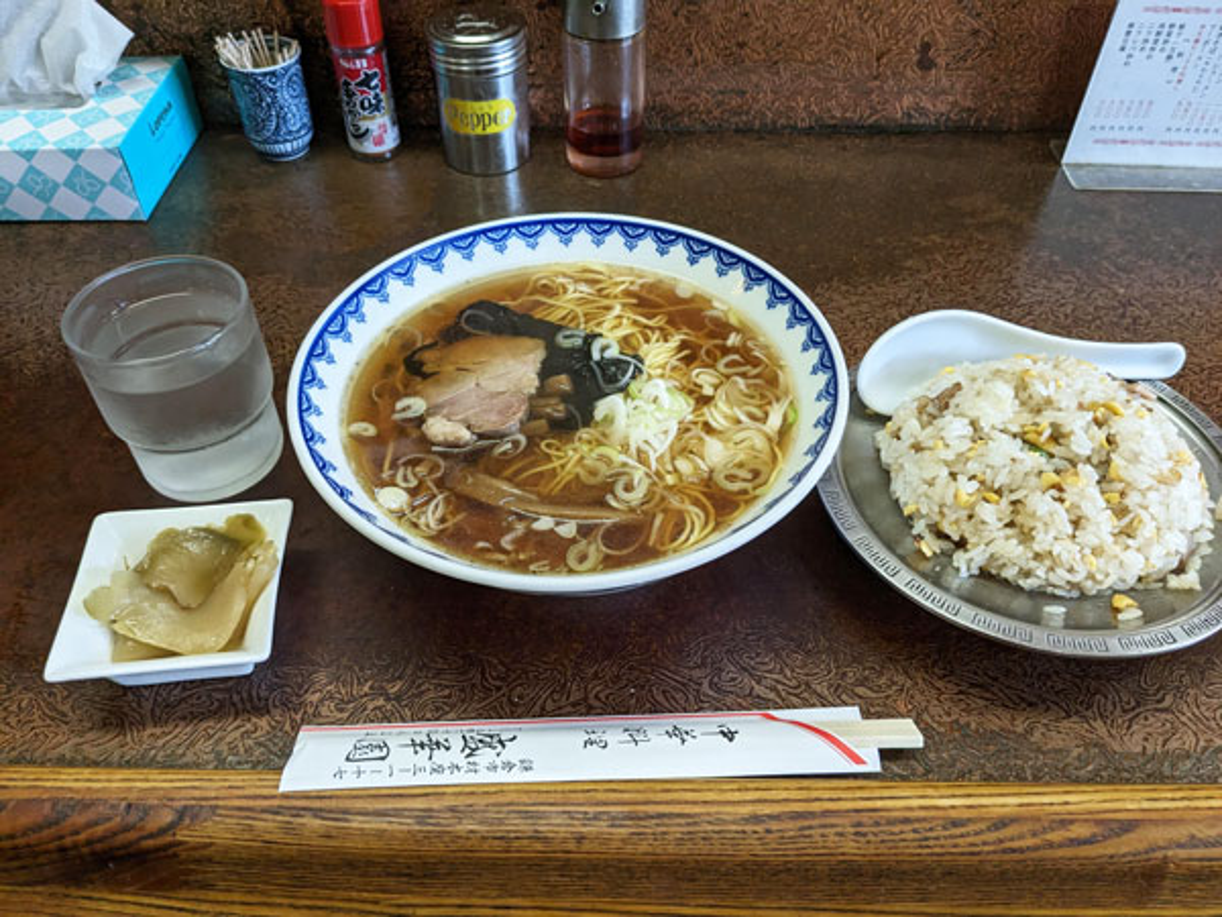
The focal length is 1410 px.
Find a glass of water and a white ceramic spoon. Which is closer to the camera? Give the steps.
Glass of water: at (180, 373), depth ≈ 49.1 cm
White ceramic spoon: at (984, 343), depth ≈ 56.3 cm
Depths: 49.1 < 56.3
Closer: glass of water
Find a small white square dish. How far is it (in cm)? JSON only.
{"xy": [127, 551], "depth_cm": 49.1}
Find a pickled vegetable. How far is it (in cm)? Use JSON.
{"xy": [188, 591], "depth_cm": 47.6}
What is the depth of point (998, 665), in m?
0.48
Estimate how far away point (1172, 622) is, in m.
0.47
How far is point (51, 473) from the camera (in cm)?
55.0
